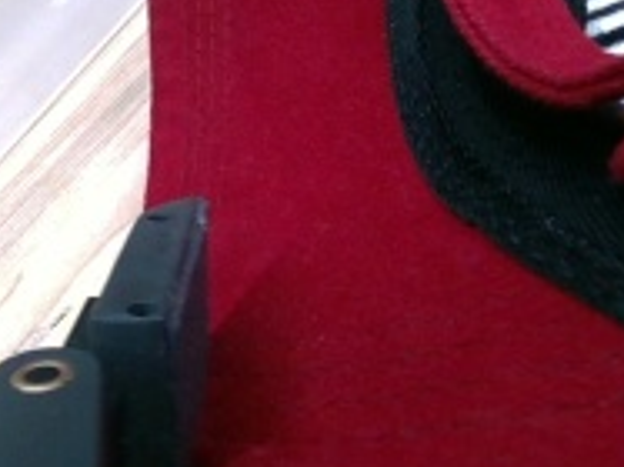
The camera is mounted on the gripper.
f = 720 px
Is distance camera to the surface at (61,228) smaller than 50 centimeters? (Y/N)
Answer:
Y.
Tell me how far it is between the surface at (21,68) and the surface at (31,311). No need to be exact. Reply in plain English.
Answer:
8 centimeters or so.
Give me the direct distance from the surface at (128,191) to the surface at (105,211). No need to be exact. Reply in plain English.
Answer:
Around 1 centimeter.
